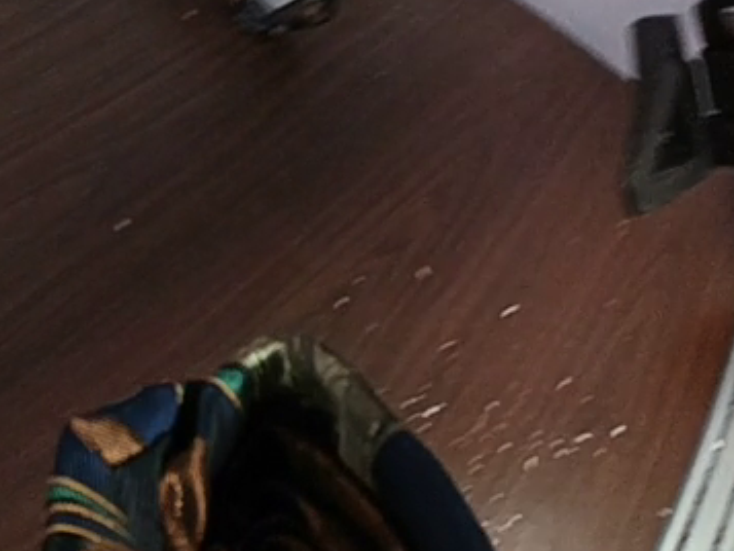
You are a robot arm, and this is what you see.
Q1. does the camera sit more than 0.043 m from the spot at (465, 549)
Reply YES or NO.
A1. YES

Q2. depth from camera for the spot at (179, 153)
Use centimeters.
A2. 47.2 cm

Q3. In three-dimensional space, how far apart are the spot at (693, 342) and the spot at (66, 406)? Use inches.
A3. 18.6 in

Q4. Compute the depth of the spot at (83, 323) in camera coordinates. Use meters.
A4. 0.388 m

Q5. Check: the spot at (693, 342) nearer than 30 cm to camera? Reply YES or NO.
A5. NO

